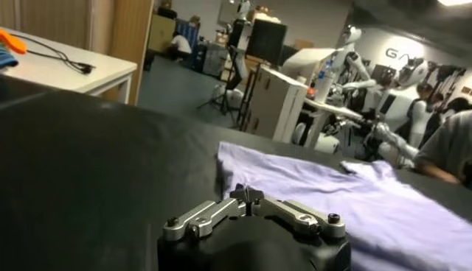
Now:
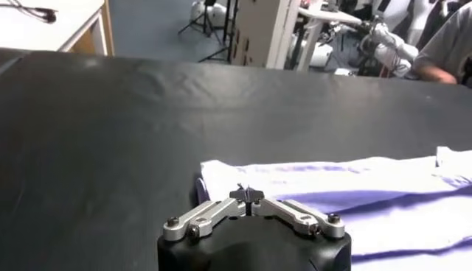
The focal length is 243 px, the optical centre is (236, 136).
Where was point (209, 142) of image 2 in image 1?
[190, 186]
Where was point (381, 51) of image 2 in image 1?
[384, 148]
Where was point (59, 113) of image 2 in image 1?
[60, 137]
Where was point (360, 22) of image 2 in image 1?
[361, 118]
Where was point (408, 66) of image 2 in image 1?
[412, 166]
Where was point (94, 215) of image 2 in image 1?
[50, 227]
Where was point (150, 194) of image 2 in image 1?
[115, 219]
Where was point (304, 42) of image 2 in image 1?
[310, 130]
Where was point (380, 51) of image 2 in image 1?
[383, 147]
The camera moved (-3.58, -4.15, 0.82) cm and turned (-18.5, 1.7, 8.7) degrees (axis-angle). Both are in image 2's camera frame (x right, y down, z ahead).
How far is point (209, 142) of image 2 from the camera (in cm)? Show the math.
Match in image 1: (190, 186)
Lens distortion: small
Corrected for the turn = (190, 186) rotated by (18.5, -1.7, -8.7) degrees = (185, 114)
Parallax in y = 114 − 142 = -28 px
Pixels from centre = 114 − 136 = -22 px
Depth = (focal length × move down − pixels from centre × move ahead) / parallax = (243 × (-4.15) − (-22) × 0.82) / (-28) = (-1008.45 − (-18.04)) / (-28) = -990.41 / (-28) = 35.4 cm
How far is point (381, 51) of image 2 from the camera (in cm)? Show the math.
Match in image 1: (384, 148)
Lens distortion: small
Corrected for the turn = (384, 148) rotated by (18.5, -1.7, -8.7) degrees = (376, 45)
Parallax in y = 45 − 51 = -6 px, too small to triangulate
Estimated depth ≈ 191.5 cm
